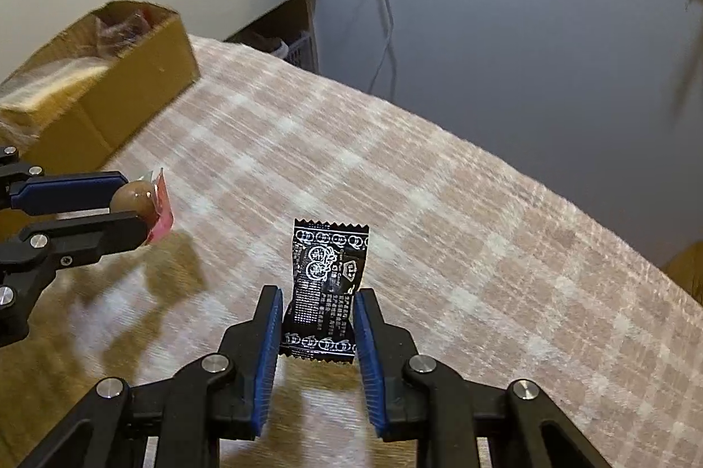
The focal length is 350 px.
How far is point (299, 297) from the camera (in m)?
0.12
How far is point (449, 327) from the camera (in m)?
0.15
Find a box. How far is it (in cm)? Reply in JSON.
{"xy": [101, 112], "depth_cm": 20.1}
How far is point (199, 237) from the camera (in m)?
0.19
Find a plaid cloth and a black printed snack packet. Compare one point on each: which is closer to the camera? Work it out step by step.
Plaid cloth: at (503, 282), depth ≈ 15.6 cm
Black printed snack packet: at (327, 252), depth ≈ 12.6 cm
Comparison: 12.6 < 15.6
Closer: black printed snack packet
